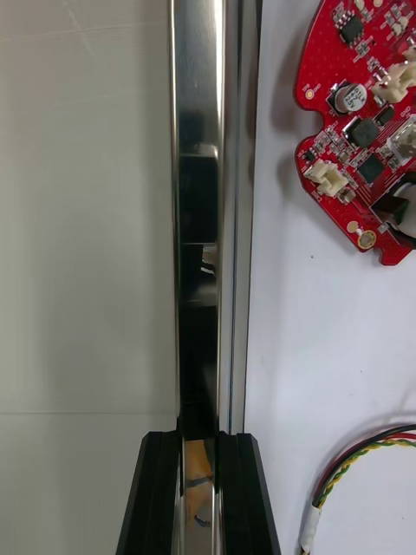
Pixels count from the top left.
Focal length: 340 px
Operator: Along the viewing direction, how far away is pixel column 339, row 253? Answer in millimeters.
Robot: Approx. 116 millimeters
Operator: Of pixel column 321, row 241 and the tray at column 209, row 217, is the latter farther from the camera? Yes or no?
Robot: No
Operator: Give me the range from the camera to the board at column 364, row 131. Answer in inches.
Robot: Approx. 4.0 inches
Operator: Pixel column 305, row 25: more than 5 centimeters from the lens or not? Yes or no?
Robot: Yes
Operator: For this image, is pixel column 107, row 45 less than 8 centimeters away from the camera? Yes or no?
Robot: No
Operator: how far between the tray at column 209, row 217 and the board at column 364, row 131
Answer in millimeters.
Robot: Approx. 56 millimeters
